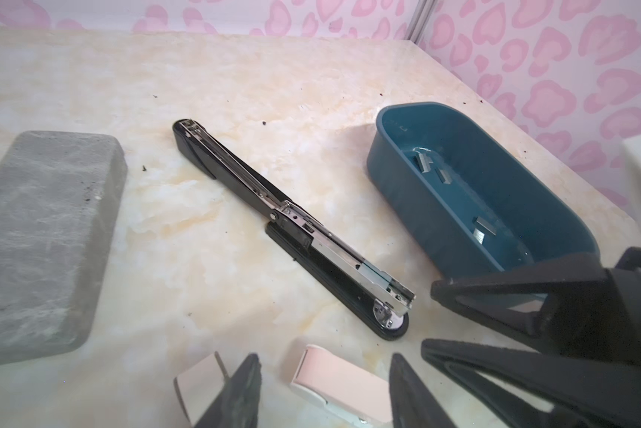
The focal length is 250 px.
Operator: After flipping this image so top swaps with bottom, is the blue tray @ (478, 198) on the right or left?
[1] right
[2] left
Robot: 1
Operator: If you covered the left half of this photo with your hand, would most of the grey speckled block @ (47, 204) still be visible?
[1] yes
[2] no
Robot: 2
